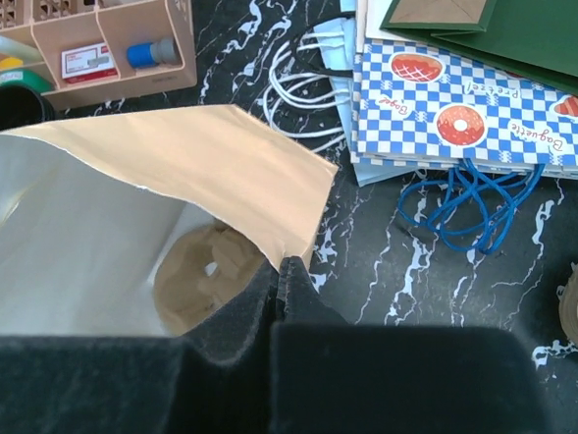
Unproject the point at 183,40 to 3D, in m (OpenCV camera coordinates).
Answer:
(-0.128, -0.213, 0.515)

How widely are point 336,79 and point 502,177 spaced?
0.699 ft

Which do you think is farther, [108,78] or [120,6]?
[108,78]

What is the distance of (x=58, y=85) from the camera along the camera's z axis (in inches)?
20.89

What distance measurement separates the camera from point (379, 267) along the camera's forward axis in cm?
47.3

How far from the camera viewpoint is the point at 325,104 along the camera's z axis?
489 mm

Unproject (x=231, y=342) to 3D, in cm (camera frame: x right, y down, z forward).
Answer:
(-1.0, 2.2, 7.6)

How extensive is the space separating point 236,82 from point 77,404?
54.7cm

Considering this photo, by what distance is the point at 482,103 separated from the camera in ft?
1.366

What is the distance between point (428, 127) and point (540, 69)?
13.2 cm

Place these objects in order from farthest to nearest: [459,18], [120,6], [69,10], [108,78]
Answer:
[69,10], [108,78], [120,6], [459,18]

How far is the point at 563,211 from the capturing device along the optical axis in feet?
1.493

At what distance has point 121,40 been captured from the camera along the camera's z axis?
532mm

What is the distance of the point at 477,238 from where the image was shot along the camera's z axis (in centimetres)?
46.2

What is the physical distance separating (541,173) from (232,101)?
14.13 inches

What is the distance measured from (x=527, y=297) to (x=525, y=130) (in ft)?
0.578

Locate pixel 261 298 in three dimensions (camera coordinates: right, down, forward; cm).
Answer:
(-0.6, 1.9, 10.1)

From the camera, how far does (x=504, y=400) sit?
1.18 inches

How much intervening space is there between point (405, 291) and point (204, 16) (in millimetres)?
438

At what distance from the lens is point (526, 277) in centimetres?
44.8

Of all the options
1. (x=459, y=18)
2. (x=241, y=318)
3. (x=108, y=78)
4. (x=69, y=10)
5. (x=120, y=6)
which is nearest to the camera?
(x=241, y=318)

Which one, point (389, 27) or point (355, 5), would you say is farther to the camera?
point (355, 5)

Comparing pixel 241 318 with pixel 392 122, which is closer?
pixel 241 318
